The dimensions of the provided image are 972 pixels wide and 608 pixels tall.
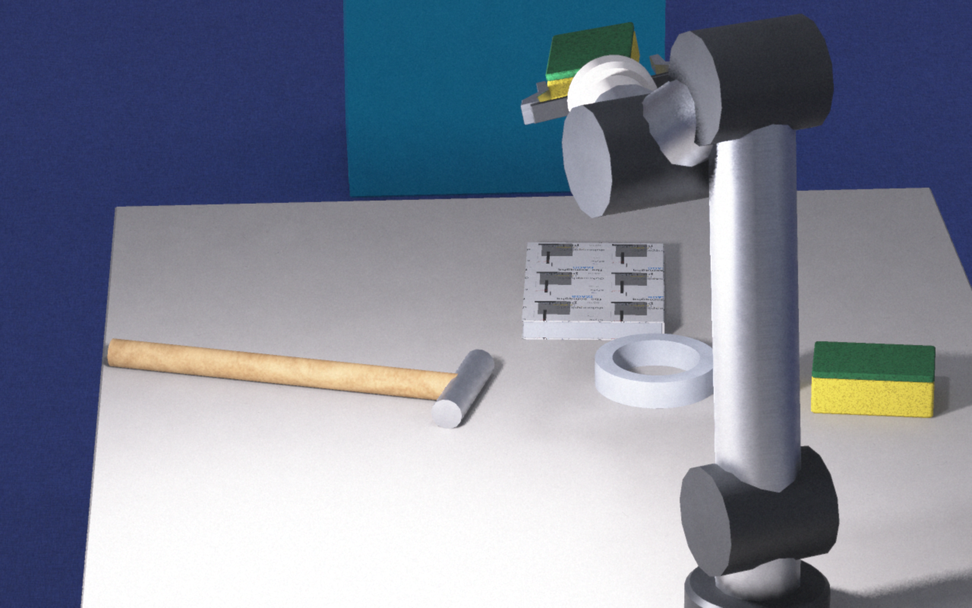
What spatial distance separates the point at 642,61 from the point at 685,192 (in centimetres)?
253.3

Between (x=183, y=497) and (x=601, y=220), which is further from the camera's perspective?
(x=601, y=220)

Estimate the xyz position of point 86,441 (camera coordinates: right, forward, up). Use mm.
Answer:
(-475, 4880, -164)

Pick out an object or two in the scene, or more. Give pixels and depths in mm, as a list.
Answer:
- book (593, 290): 3699 mm
- hammer (317, 373): 3531 mm

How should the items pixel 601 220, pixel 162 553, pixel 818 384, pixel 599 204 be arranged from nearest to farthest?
pixel 599 204, pixel 162 553, pixel 818 384, pixel 601 220

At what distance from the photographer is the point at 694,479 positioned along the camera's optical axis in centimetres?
309.0

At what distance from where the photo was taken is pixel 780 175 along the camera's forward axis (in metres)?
2.99

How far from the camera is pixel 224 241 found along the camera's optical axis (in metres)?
3.86

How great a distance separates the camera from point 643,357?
358.5 cm

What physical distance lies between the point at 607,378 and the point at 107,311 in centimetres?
48.8

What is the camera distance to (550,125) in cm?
557.7

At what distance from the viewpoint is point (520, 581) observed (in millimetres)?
3205

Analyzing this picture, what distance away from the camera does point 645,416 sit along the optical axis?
349.0cm

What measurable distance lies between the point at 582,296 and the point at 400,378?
24.5cm

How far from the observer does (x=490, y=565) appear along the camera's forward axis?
323.2 centimetres

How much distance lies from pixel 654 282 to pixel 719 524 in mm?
680

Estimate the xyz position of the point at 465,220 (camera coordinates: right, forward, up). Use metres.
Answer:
(-0.019, 3.906, 0.079)

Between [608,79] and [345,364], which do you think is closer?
[608,79]
